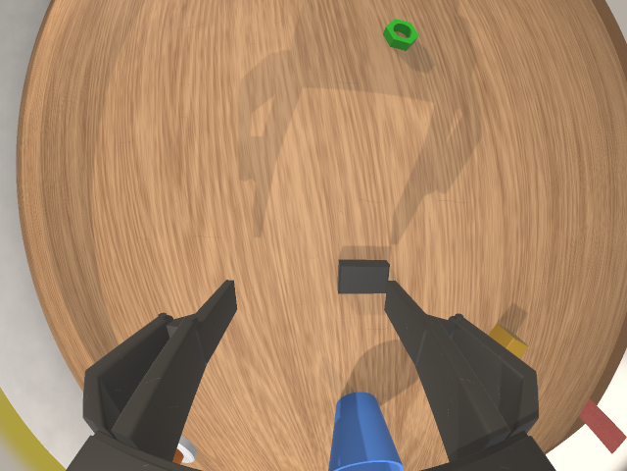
**Quick check: how far is the cup near (361, 437) from the block near (362, 276)?**
About 0.143 meters.

**What depth does the camera see the cup near (361, 437) at?**
Its depth is about 0.160 meters.

**Depth estimate for the point at (154, 45), please.**
Somewhere near 0.168 meters.

**Taking 0.4 meters as the threshold, is the nut near (405, 30) beyond it from the camera?**
no

**Is the point at (456, 109) nearer than 0.09 meters to the camera or not?**
no

**What's the 3D distance the nut near (405, 30) to the point at (306, 234)?**
Looks like 0.203 meters.

**How far back from the lens is the block near (362, 276)?**
0.186 meters from the camera.

**how far behind the point at (502, 171), depth-wise, is the point at (221, 426)?**
Approximately 0.069 meters.

